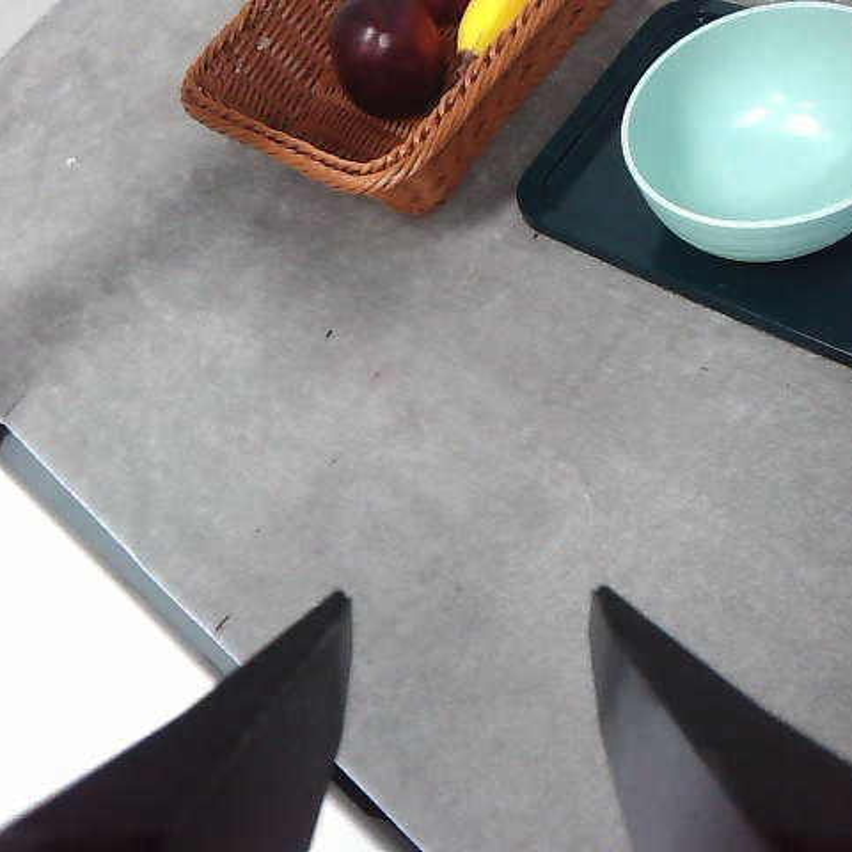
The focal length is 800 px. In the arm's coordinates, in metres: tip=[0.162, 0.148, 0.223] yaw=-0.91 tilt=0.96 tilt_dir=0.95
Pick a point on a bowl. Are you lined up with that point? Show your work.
Bowl: pixel (778, 126)
Where the gripper would land if lowered vertically: (671, 777)
Gap right in the image ≈ 0.085 m
Gap up in the image ≈ 0.279 m
Image right, in the arm's axes = (cos(yaw), sin(yaw)) = (cos(-0.91), sin(-0.91)) = (0.614, -0.790)
Image up, in the arm's axes = (-sin(yaw), cos(yaw)) = (0.790, 0.614)
Move = gap right × image right + gap up × image up = 0.085 × (0.614, -0.790) + 0.279 × (0.790, 0.614) = (0.273, 0.104) m
Target = tip + move = (0.162, 0.148) + (0.273, 0.104) = (0.435, 0.252) m
Length of the move = √(0.273² + 0.104²) = 0.292 m
Lined up (within 0.02 m)? 0.292 ≥ 0.02, so no
